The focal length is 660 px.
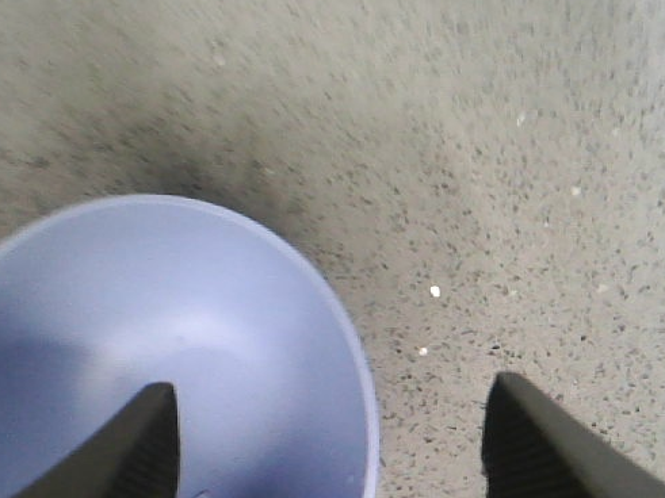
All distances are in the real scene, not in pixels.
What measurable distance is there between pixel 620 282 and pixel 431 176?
3.44 inches

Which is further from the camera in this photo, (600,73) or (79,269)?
(600,73)

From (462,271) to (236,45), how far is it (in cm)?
15.0

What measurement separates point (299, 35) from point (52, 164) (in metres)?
0.129

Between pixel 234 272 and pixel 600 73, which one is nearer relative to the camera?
pixel 234 272

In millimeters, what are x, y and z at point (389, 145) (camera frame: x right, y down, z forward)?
(25, -46, 291)

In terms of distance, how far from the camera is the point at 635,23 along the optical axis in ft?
0.957

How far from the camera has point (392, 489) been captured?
10.10 inches

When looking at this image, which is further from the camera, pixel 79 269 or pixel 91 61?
pixel 91 61

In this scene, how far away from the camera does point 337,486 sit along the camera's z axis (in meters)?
0.225

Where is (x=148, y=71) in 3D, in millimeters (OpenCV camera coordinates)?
(-87, -84, 315)

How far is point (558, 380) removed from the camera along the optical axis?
259 mm

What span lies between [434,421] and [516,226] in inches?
3.41

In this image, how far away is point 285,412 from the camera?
0.843ft

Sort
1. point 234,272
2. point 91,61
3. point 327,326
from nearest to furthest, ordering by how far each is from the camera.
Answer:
point 327,326 < point 234,272 < point 91,61

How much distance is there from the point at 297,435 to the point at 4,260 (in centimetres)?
12.0

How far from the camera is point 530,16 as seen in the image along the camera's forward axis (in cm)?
29.8

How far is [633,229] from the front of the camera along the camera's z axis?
0.270 metres

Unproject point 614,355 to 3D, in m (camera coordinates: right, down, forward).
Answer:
(0.110, 0.041, 0.259)

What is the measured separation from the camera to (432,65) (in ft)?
0.978

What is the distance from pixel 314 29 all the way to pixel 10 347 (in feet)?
0.617

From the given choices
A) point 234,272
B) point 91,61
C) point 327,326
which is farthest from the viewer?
point 91,61

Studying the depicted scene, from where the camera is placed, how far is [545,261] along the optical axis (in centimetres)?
27.0
